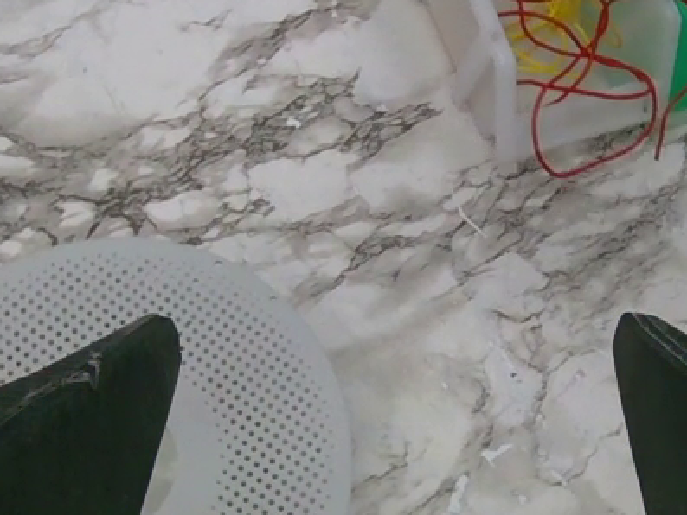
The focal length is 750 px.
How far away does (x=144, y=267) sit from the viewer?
0.35m

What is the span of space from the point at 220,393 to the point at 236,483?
0.04m

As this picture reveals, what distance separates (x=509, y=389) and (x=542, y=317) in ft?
0.16

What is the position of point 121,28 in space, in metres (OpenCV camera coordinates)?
(-0.133, -0.140, 0.471)

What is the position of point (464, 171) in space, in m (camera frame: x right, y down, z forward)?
(0.075, -0.052, 0.452)

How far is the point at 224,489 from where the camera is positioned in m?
0.32

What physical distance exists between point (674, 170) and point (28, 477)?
1.483ft

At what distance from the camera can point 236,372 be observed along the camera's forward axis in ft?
1.09

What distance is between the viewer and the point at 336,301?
1.369 feet

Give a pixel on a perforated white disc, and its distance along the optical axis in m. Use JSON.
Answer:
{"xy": [215, 384], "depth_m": 0.331}

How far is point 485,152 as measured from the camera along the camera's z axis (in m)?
0.46

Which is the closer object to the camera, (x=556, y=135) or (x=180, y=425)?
(x=180, y=425)

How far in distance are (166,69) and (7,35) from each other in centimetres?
9.3

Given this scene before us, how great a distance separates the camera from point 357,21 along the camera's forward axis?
1.595ft

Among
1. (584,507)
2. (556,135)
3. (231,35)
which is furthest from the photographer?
(231,35)

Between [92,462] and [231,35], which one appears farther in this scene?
[231,35]

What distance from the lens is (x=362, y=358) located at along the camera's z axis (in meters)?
0.41

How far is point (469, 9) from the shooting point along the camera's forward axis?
1.351 feet
